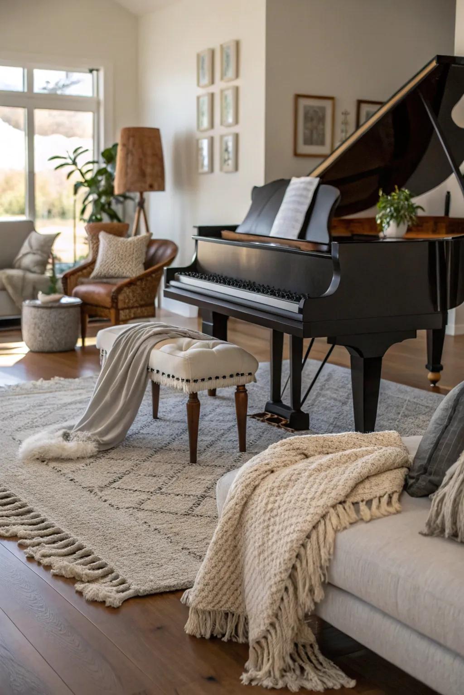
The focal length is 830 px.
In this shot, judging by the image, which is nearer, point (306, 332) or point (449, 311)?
point (306, 332)

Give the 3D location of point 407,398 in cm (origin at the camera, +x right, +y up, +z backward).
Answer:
(106, -31, -499)

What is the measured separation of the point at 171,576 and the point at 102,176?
284 inches

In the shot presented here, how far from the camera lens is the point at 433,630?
167 centimetres

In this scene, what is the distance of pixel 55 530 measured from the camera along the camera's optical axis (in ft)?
9.67

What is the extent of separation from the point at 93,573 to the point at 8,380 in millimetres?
3122

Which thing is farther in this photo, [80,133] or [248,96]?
[80,133]

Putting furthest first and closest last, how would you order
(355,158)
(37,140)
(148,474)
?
(37,140)
(355,158)
(148,474)

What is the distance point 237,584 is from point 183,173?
23.1 feet

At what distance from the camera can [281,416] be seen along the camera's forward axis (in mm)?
4508

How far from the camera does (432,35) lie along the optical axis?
812 cm

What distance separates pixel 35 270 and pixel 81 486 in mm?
4620

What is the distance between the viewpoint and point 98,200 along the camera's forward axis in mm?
8938

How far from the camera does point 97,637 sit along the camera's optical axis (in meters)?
2.24

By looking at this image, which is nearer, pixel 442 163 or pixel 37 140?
pixel 442 163

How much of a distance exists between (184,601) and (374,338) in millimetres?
1769

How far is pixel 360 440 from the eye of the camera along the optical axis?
2316 mm

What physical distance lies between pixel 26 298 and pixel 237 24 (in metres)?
3.16

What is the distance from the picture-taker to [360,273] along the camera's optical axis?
3.75 metres

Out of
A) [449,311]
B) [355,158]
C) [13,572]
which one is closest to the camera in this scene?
[13,572]

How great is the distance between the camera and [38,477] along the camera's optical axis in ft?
11.6

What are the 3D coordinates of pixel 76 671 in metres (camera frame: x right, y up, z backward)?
(-0.39, -0.81, -2.06)

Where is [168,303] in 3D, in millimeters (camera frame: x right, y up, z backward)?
(-710, 492, -9203)
